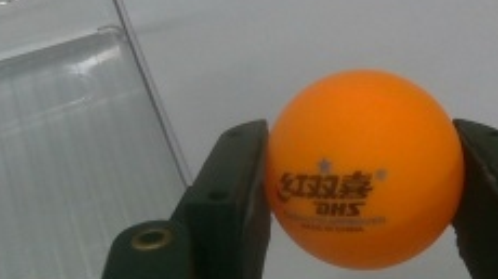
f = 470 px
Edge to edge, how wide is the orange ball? 3.2 cm
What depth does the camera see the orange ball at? 6.9 cm
